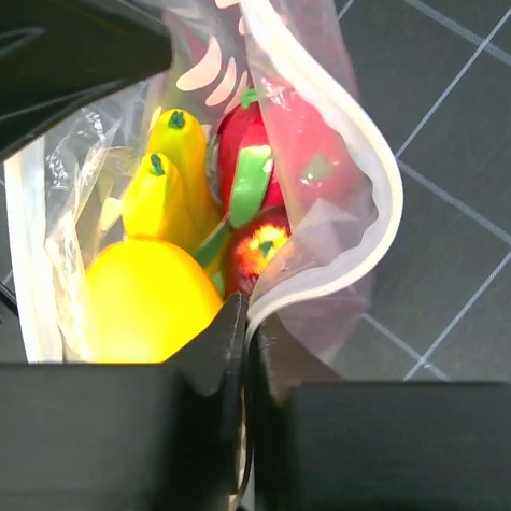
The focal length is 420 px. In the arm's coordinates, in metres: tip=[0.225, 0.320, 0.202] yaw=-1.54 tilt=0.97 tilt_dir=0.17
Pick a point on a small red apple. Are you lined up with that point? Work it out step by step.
Small red apple: pixel (258, 247)
Going straight down, the gripper lands at: (298, 294)
Offset right in the image ≈ -0.002 m
Offset up in the image ≈ 0.022 m
Image right, in the arm's axes = (cos(yaw), sin(yaw)) = (cos(-1.54), sin(-1.54)) = (0.031, -1.000)
Image up, in the arm's axes = (-sin(yaw), cos(yaw)) = (1.000, 0.031)
Move = offset right × image right + offset up × image up = -0.002 × (0.031, -1.000) + 0.022 × (1.000, 0.031) = (0.022, 0.003) m
New position = tip + move = (0.225, 0.320) + (0.022, 0.003) = (0.247, 0.323) m
Distance to move = √(0.022² + 0.003²) = 0.022 m
Lined up (within 0.02 m)? 0.022 ≥ 0.02, so no
